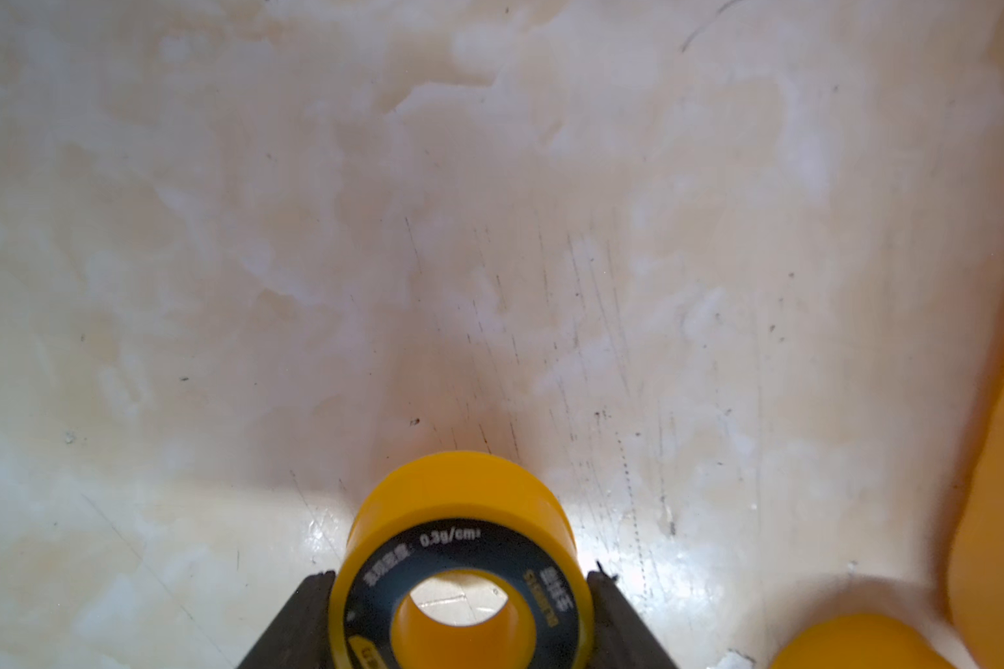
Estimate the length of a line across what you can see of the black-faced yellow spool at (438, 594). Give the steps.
Actual span ≈ 4.8 cm
Edges: (340, 568), (591, 636)
Span in the image = sqrt((591 - 340)^2 + (636 - 568)^2) = 260 px
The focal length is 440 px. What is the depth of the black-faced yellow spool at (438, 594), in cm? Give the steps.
Depth = focal length * actual span / span in the image = 440 * 4.8 / 260 = 8.1 cm
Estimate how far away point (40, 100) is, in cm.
10.1
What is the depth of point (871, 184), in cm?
10.3
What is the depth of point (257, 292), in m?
0.108
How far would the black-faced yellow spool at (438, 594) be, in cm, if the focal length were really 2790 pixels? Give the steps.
Depth = focal length * actual span / span in the image = 2790 * 4.8 / 260 = 51.5 cm
